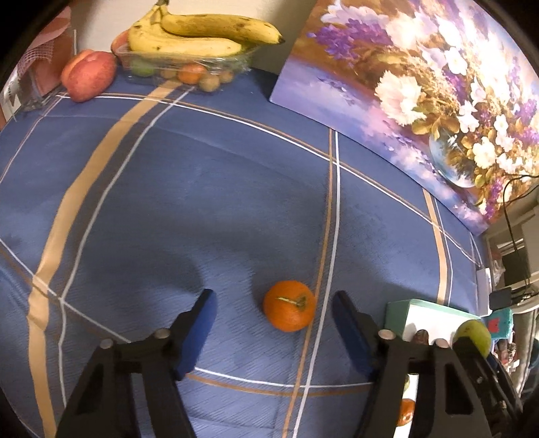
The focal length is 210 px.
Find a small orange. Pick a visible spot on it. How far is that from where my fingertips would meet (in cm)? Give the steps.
Where the fingertips would meet: pixel (272, 290), depth ≈ 13.1 cm
Small orange: pixel (289, 306), depth ≈ 12.4 cm
Ahead = object depth - fingertip depth = 12.4 - 13.1 = -0.7 cm
Right of the fingertips ≈ 1.1 cm
Down from the fingertips ≈ 0.9 cm
Distance = sqrt(ahead^2 + right^2 + down^2) = sqrt((-0.7)^2 + 1.1^2 + 0.9^2) = 1.6 cm
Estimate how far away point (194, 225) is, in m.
0.146
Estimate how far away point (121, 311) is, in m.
0.109
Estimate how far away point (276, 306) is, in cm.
12.6
